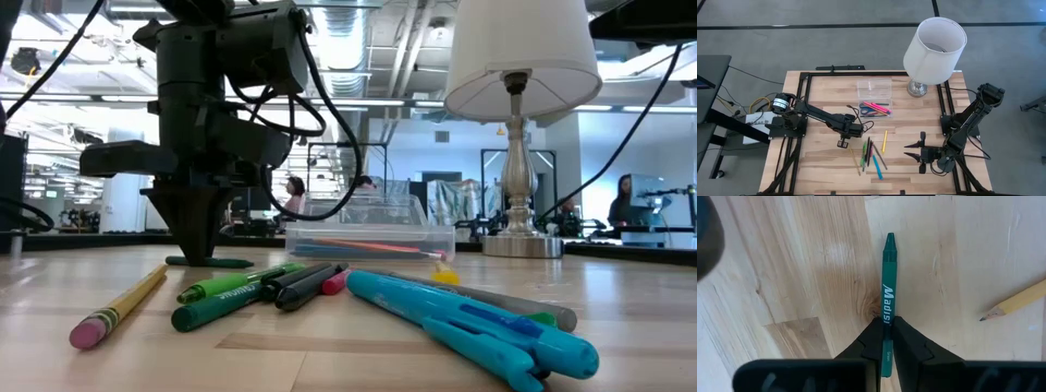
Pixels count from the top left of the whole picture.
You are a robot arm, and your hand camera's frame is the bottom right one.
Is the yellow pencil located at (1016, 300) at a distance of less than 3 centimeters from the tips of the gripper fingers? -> no
